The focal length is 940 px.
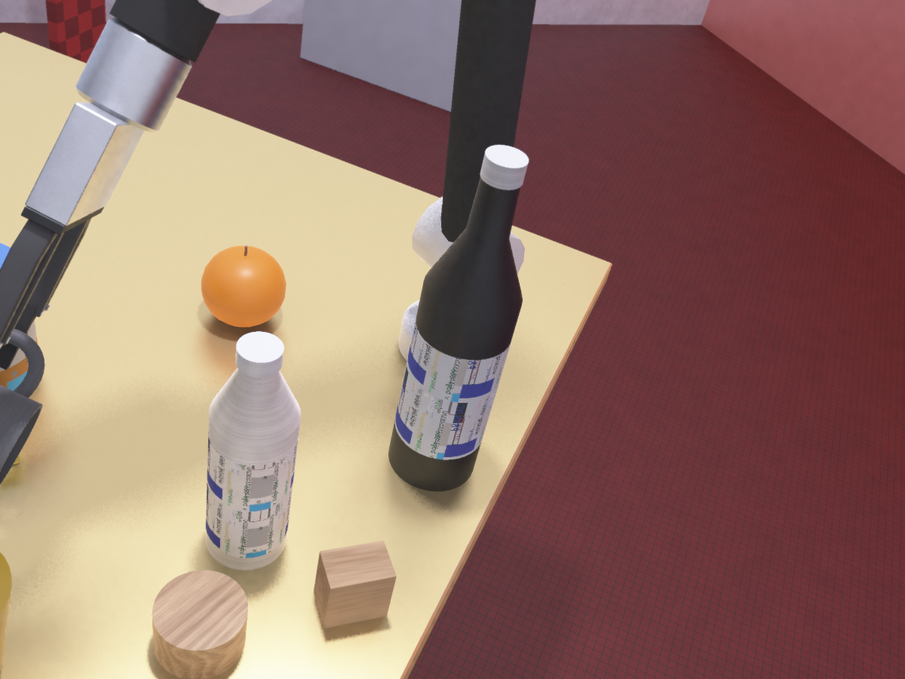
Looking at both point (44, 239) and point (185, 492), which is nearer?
point (44, 239)

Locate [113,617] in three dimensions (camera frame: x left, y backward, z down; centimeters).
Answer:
(23.6, -65.6, 19.3)

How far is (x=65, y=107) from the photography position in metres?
1.157

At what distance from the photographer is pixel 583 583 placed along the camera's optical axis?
1.754m

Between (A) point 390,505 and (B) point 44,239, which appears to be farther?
(A) point 390,505

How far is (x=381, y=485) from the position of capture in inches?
31.15

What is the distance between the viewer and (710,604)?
1.771 m

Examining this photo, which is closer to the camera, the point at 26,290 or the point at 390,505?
the point at 26,290

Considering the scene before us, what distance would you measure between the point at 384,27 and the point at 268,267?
235.6 centimetres

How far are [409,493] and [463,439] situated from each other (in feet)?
0.237

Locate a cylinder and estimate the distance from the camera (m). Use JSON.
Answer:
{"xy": [199, 624], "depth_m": 0.624}

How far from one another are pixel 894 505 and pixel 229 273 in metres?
1.738

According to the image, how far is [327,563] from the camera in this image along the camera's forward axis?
0.664 m

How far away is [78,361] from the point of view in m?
0.836

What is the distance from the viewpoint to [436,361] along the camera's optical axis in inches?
27.96

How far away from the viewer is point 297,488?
2.534 ft

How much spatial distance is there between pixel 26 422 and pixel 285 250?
1.518ft

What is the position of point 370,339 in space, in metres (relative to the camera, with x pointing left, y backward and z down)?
(0.081, -0.932, 0.000)
